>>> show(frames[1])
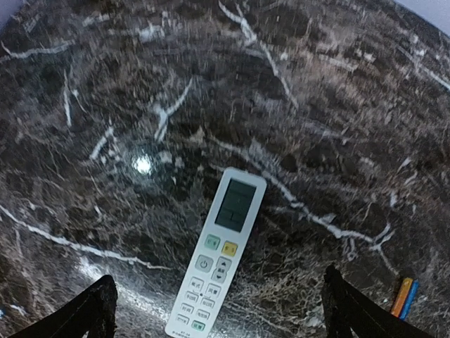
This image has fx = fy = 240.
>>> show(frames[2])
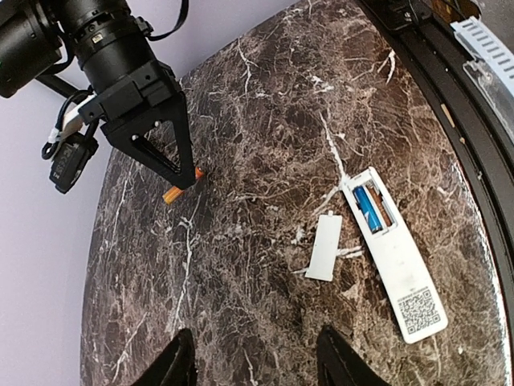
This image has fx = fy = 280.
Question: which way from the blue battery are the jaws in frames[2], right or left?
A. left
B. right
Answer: A

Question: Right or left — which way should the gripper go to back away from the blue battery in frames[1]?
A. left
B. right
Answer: A

